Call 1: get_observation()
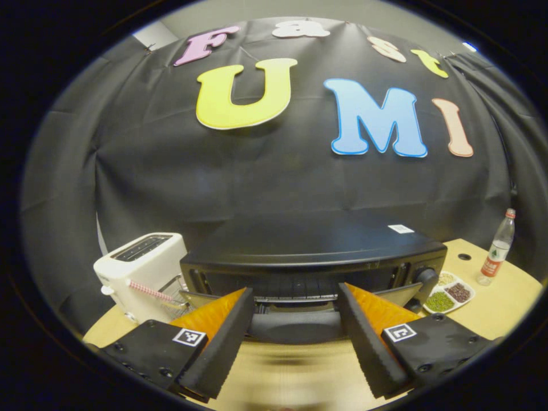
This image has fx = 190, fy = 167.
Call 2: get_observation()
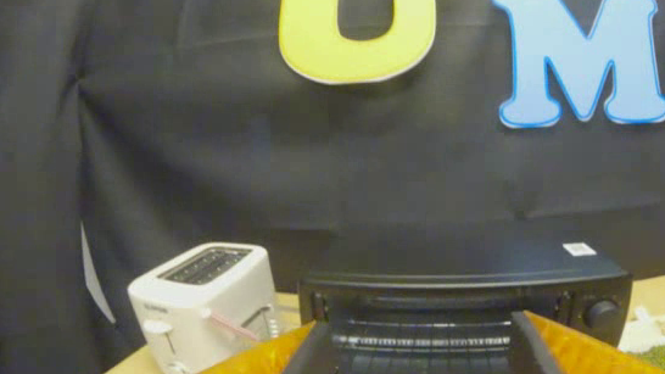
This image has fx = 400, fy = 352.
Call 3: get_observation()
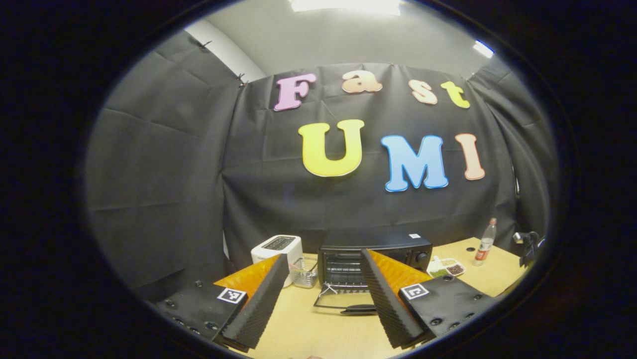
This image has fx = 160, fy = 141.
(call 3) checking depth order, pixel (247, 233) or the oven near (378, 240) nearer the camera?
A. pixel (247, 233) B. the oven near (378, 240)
B
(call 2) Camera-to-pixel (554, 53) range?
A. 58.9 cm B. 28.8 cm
A
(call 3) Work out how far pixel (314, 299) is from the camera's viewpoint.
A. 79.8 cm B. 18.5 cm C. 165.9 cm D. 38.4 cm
D
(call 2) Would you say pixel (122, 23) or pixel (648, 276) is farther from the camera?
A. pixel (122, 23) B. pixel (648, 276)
A
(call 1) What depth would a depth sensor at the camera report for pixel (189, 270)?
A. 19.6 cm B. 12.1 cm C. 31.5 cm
A
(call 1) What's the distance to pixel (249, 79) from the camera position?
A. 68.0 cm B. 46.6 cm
B
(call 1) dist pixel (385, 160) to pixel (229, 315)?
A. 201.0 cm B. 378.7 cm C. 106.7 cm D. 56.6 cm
D
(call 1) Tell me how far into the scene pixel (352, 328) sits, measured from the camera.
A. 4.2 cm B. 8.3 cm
B
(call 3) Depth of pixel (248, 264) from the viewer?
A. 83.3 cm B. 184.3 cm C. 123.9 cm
A
